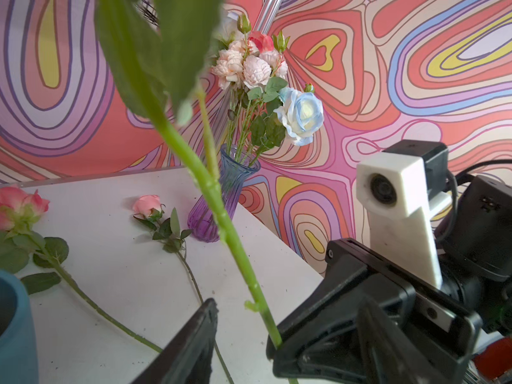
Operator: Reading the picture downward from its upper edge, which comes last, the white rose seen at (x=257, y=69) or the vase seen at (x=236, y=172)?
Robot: the vase
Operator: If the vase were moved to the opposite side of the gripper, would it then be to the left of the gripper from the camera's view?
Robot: no
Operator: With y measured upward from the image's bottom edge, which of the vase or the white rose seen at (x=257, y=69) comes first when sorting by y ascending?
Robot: the vase
